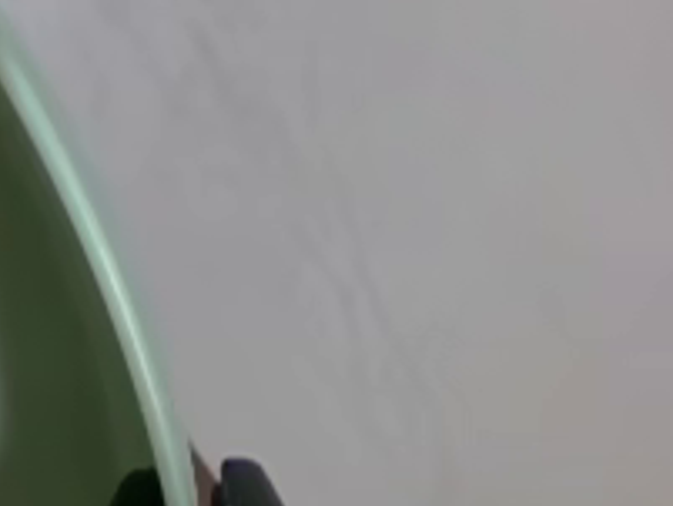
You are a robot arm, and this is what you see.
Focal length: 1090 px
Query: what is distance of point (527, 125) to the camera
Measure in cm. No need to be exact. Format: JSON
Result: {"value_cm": 51}
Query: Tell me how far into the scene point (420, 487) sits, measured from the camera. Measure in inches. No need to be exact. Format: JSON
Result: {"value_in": 27}
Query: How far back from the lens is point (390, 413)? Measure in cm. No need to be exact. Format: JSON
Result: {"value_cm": 64}
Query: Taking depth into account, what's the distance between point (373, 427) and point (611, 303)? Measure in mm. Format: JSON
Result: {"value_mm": 158}
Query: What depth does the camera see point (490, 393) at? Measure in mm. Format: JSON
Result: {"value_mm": 622}
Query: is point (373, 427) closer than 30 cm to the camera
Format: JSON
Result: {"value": false}
